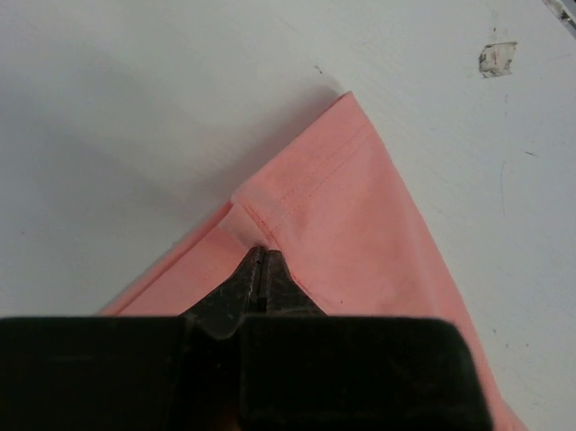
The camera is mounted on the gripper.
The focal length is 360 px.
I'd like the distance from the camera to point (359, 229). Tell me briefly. The camera is 0.214 m from point (359, 229).
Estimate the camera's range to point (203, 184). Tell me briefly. The depth is 0.190 m.
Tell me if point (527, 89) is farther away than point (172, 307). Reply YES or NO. YES
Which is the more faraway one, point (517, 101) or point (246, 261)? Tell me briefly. I'd go with point (517, 101).
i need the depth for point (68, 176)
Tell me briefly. I'd estimate 0.171 m.
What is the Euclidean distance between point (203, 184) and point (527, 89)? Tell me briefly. That's roughly 0.224 m.
